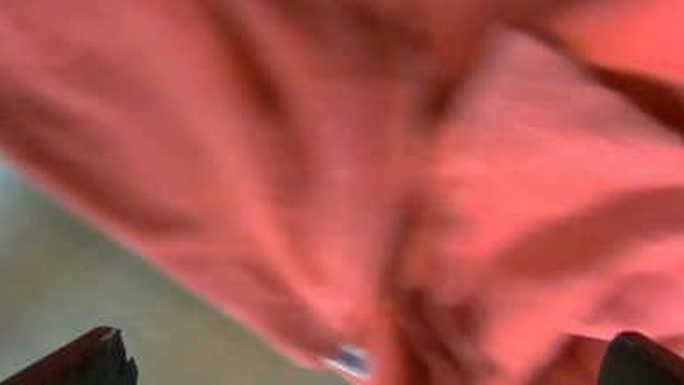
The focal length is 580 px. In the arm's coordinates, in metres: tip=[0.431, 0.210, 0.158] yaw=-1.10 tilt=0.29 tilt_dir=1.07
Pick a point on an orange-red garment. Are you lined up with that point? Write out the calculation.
Orange-red garment: pixel (468, 165)
Where the gripper would land: (426, 170)
Error right in the image ≈ 0.017 m
Error up in the image ≈ 0.005 m
Image right, in the arm's axes = (cos(yaw), sin(yaw)) = (cos(-1.10), sin(-1.10)) = (0.454, -0.891)
Image up, in the arm's axes = (-sin(yaw), cos(yaw)) = (0.891, 0.454)
Move = error right × image right + error up × image up = 0.017 × (0.454, -0.891) + 0.005 × (0.891, 0.454) = (0.012, -0.013) m
New position = tip + move = (0.431, 0.210) + (0.012, -0.013) = (0.443, 0.197) m
Distance to move = √(0.012² + (-0.013)²) = 0.018 m
Lined up (within 0.02 m)? 0.018 < 0.02, so yes
